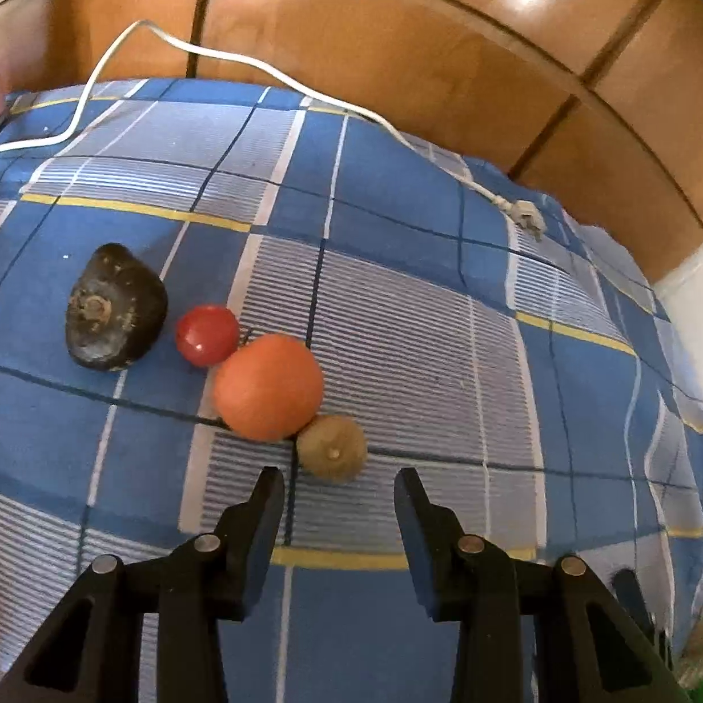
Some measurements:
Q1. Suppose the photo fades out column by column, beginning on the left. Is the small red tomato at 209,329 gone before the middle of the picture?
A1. yes

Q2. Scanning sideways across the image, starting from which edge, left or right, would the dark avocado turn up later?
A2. right

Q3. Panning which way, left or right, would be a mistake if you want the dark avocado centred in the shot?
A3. right

